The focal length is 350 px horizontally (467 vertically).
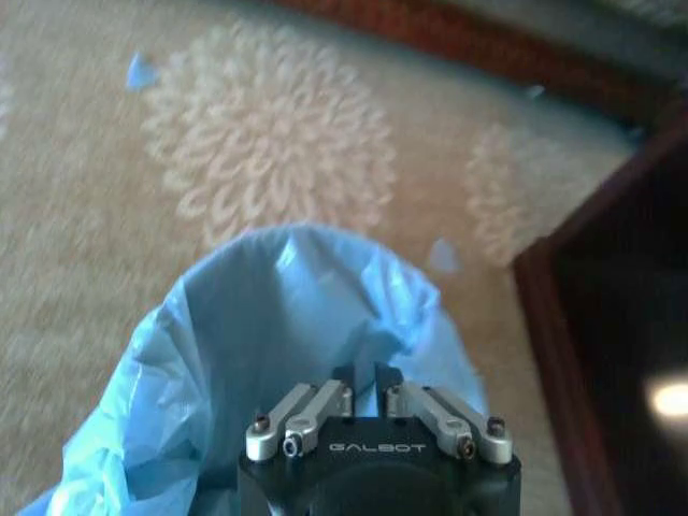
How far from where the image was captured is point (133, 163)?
1.728ft

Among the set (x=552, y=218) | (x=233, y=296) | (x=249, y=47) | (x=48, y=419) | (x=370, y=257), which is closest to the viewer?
(x=233, y=296)

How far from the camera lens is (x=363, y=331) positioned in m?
0.27

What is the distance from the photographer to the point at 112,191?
50.0 cm

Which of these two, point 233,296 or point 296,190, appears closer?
point 233,296

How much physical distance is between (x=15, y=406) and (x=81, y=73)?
0.40 m

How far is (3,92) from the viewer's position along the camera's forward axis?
50.7 centimetres

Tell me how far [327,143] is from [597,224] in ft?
1.50

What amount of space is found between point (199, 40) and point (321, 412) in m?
0.70

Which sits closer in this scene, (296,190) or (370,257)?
(370,257)

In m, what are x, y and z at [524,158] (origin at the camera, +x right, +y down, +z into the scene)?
(0.417, -0.185, 0.835)

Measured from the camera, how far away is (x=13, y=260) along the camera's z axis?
1.404 ft

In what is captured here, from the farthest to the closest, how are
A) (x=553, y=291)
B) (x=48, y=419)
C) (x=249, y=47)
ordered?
1. (x=249, y=47)
2. (x=553, y=291)
3. (x=48, y=419)

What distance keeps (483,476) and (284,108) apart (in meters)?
0.64

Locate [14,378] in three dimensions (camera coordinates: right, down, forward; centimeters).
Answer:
(-36.9, 9.7, 38.4)

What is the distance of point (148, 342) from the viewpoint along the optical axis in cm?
18.2

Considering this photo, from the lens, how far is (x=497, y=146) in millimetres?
820

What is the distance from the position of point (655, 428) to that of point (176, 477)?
1.822ft

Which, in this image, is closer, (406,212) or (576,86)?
(406,212)

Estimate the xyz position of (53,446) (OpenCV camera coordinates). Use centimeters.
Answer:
(-31.6, 14.8, 37.1)

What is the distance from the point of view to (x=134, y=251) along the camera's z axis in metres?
0.48

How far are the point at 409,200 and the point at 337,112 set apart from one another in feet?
0.65

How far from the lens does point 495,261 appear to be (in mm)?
672
